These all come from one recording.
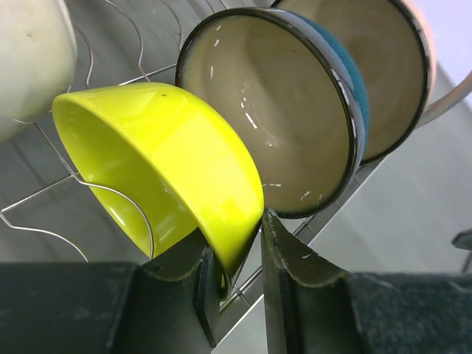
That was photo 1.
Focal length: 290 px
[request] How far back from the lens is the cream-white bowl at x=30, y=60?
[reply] Roughly 9.9 cm
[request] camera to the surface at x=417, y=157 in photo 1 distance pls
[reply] Roughly 40.3 cm
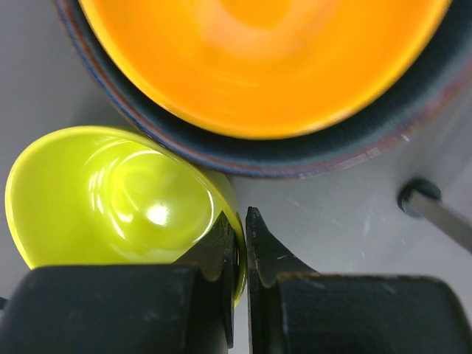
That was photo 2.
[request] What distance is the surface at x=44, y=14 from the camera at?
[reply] Roughly 14.5 cm
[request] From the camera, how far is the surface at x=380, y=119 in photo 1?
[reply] Roughly 20.1 cm
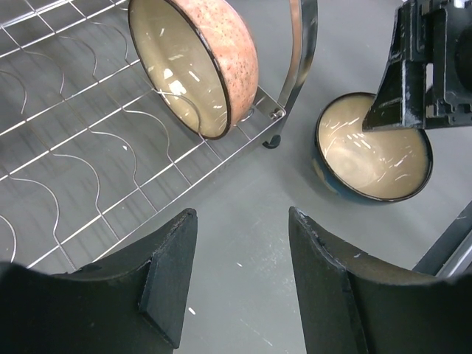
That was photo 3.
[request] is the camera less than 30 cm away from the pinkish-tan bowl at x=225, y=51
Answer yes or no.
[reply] Yes
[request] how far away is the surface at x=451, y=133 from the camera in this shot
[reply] Roughly 38.9 cm
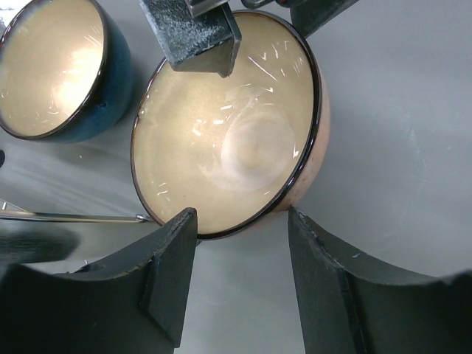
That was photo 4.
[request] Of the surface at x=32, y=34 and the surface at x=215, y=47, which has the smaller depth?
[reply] The surface at x=215, y=47
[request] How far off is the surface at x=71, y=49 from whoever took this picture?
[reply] Roughly 24.3 cm
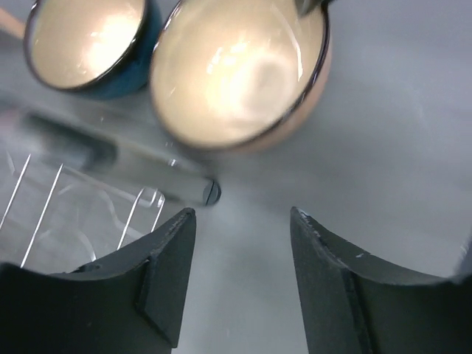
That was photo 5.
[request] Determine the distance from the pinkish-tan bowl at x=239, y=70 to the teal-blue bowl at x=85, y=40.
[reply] Roughly 14.4 cm
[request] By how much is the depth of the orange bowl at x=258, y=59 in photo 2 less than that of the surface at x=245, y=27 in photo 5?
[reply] 8.3 cm
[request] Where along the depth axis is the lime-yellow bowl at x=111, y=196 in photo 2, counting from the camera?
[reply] Roughly 16.8 cm
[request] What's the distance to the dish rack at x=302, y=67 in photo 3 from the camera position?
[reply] Roughly 23.4 cm
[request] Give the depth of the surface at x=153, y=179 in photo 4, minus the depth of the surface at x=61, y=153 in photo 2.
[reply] 5.1 cm
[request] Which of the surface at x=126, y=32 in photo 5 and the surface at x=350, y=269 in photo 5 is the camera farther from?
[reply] The surface at x=126, y=32 in photo 5
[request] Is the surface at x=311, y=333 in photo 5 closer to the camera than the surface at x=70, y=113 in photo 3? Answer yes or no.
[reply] Yes
